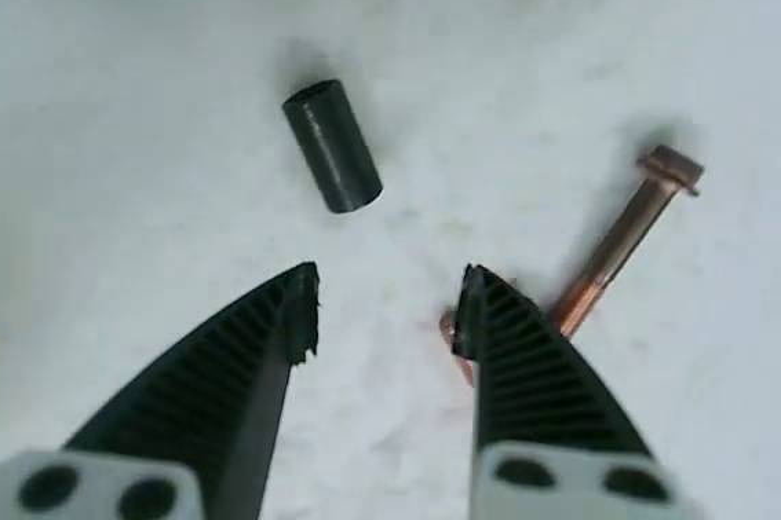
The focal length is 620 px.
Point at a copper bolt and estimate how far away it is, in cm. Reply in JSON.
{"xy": [672, 172], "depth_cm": 19.0}
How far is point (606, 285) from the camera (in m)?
0.204
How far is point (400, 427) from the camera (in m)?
0.219
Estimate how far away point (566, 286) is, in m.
0.216
